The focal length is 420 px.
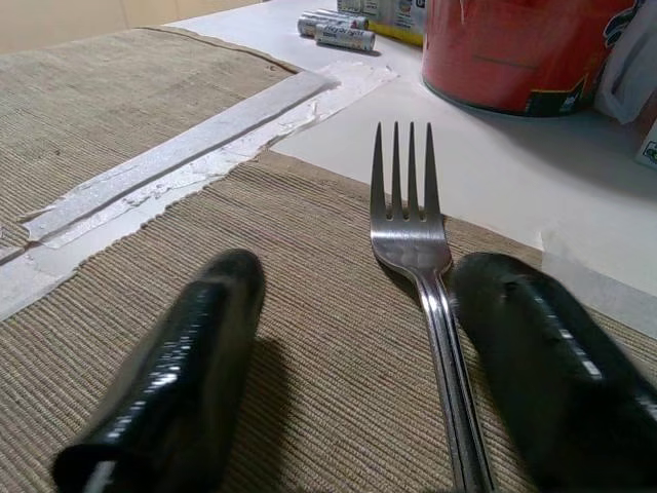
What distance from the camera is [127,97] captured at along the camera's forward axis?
0.737 ft

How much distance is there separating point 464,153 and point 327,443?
6.04 inches

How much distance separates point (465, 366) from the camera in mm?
104

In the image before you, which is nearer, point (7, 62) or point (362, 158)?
point (362, 158)

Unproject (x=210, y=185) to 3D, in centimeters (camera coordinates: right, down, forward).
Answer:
(-4.7, -2.3, 16.5)

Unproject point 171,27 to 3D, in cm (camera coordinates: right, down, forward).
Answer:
(-12.5, -17.1, 32.6)

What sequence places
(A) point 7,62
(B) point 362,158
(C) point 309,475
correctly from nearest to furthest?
1. (C) point 309,475
2. (B) point 362,158
3. (A) point 7,62

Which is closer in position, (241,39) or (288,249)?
(288,249)

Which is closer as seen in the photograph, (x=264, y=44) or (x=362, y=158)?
(x=362, y=158)

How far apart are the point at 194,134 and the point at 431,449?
170 mm

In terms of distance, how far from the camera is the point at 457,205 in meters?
0.16

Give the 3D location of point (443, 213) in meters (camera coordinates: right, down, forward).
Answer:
(0.045, -0.011, 0.158)

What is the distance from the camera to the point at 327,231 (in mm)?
144

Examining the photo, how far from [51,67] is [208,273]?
0.24 metres

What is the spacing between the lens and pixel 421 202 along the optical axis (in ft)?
0.53

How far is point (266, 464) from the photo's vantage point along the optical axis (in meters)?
0.09

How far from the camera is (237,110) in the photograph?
0.22 m

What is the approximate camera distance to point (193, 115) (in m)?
0.21

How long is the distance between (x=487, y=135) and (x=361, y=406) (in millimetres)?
170

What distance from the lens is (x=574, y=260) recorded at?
0.459 feet

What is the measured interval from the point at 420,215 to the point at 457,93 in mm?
125

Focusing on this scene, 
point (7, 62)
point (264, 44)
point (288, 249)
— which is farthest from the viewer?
point (264, 44)

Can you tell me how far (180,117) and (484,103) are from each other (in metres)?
0.17
